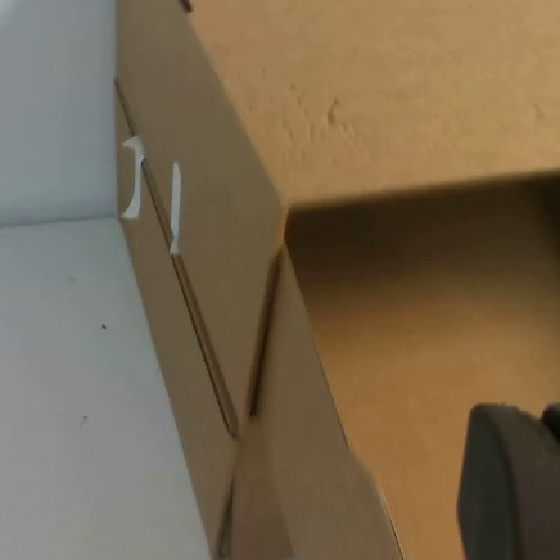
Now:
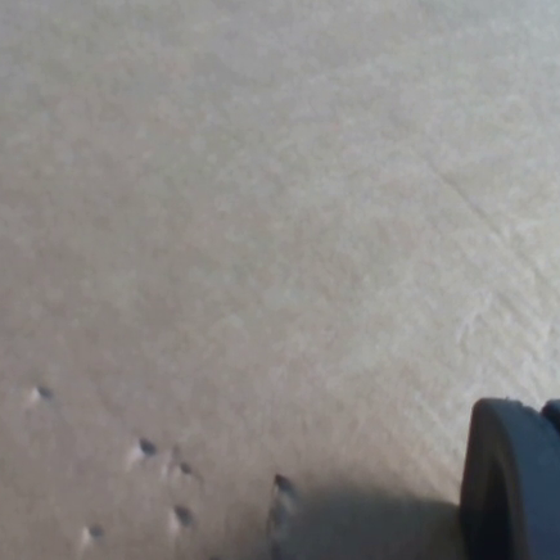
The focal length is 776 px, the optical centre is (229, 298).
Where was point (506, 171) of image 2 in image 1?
[487, 69]
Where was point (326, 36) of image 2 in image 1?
[420, 25]
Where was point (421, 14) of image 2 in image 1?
[472, 20]
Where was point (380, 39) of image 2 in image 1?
[446, 27]
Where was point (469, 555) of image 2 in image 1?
on the gripper
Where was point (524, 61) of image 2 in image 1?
[519, 38]
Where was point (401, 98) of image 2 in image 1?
[447, 45]
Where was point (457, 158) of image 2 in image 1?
[464, 63]
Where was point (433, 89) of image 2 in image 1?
[464, 43]
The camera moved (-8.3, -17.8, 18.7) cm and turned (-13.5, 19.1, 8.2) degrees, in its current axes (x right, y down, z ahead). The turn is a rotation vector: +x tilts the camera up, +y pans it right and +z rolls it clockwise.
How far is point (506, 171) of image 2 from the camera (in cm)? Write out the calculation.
Match in image 1: (487, 69)
Lens distortion: small
Without the rotation = (487, 69) rotated by (13.5, -19.1, -8.2) degrees = (181, -152)
Parallax in x = 181 - 506 = -325 px
Pixels from centre = 181 - 229 = -48 px
Depth = (focal length * move right - pixels from centre * move ahead) / parallax = (776 * (-8.3) - (-48) * 18.7) / (-325) = (-6440.8 - (-897.6)) / (-325) = -5543.2 / (-325) = 17.1 cm
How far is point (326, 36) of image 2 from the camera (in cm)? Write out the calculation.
Match in image 1: (420, 25)
Lens distortion: small
Without the rotation = (420, 25) rotated by (13.5, -19.1, -8.2) degrees = (105, -206)
Parallax in y = -206 - 36 = -242 px
Pixels from centre = -206 - 298 = -504 px
Depth = (focal length * move down - pixels from centre * move ahead) / parallax = (776 * (-17.8) - (-504) * 18.7) / (-242) = (-13812.8 - (-9424.8)) / (-242) = -4388 / (-242) = 18.1 cm
